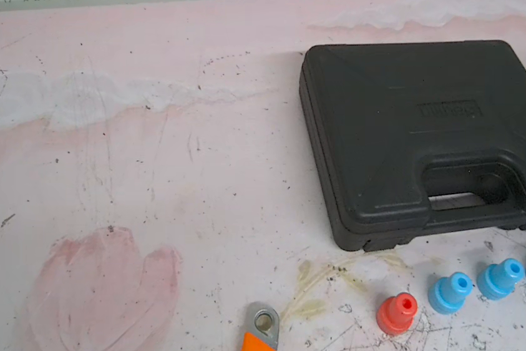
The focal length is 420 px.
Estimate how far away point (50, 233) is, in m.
0.344
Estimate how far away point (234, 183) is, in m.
0.392
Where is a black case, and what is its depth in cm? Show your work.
Pixel: (427, 119)
Edges: (434, 43), (460, 229)
Size in the image = √((460 - 434)² + (229 - 43)²) = 188 px
Actual size ≈ 18.3 cm
Depth = focal length × actual size / size in the image = 420 × 18.3 / 188 = 40.9 cm
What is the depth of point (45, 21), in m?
0.468
